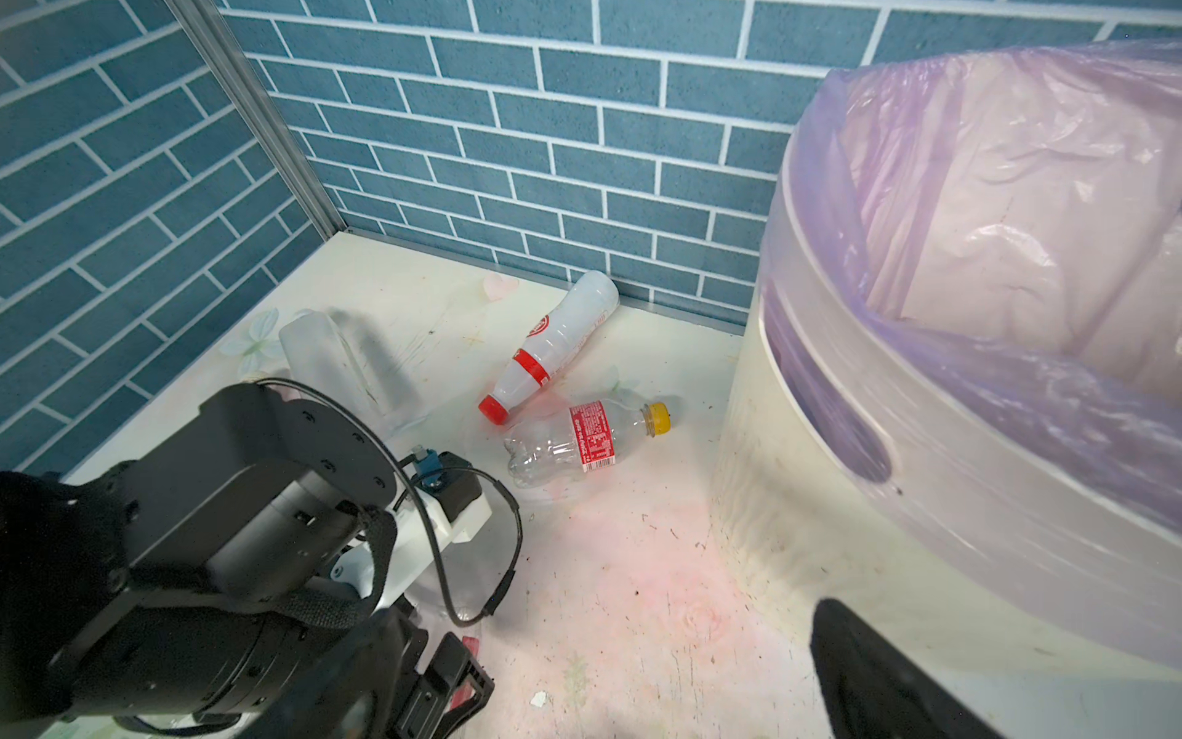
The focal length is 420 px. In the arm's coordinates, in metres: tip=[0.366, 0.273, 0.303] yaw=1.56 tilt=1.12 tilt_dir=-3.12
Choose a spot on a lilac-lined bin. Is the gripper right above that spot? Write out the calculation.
Lilac-lined bin: at (896, 512)
Going straight down, the gripper lands at: (623, 695)
Error right in the image ≈ 0.101 m
Error up in the image ≈ 0.038 m
Image right, in the arm's axes = (cos(yaw), sin(yaw)) = (cos(1.56), sin(1.56)) = (0.011, 1.000)
Image up, in the arm's axes = (-sin(yaw), cos(yaw)) = (-1.000, 0.011)
Move = error right × image right + error up × image up = 0.101 × (0.011, 1.000) + 0.038 × (-1.000, 0.011) = (-0.037, 0.101) m
Target = tip + move = (0.366, 0.273) + (-0.037, 0.101) = (0.329, 0.374) m
Length of the move = √((-0.037)² + 0.101²) = 0.108 m
Lined up (within 0.02 m)? 0.108 ≥ 0.02, so no
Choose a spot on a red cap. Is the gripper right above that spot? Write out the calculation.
Red cap: at (494, 409)
Going straight down, the gripper lands at: (623, 695)
Error right in the image ≈ -0.133 m
Error up in the image ≈ 0.238 m
Image right, in the arm's axes = (cos(yaw), sin(yaw)) = (cos(1.56), sin(1.56)) = (0.011, 1.000)
Image up, in the arm's axes = (-sin(yaw), cos(yaw)) = (-1.000, 0.011)
Move = error right × image right + error up × image up = -0.133 × (0.011, 1.000) + 0.238 × (-1.000, 0.011) = (-0.239, -0.130) m
Target = tip + move = (0.366, 0.273) + (-0.239, -0.130) = (0.127, 0.143) m
Length of the move = √((-0.239)² + (-0.130)²) = 0.272 m
Lined up (within 0.02 m)? 0.272 ≥ 0.02, so no
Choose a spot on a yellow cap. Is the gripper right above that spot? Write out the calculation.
Yellow cap: at (660, 419)
Going straight down, the gripper lands at: (623, 695)
Error right in the image ≈ 0.046 m
Error up in the image ≈ 0.211 m
Image right, in the arm's axes = (cos(yaw), sin(yaw)) = (cos(1.56), sin(1.56)) = (0.011, 1.000)
Image up, in the arm's axes = (-sin(yaw), cos(yaw)) = (-1.000, 0.011)
Move = error right × image right + error up × image up = 0.046 × (0.011, 1.000) + 0.211 × (-1.000, 0.011) = (-0.210, 0.048) m
Target = tip + move = (0.366, 0.273) + (-0.210, 0.048) = (0.156, 0.321) m
Length of the move = √((-0.210)² + 0.048²) = 0.215 m
Lined up (within 0.02 m)? 0.215 ≥ 0.02, so no
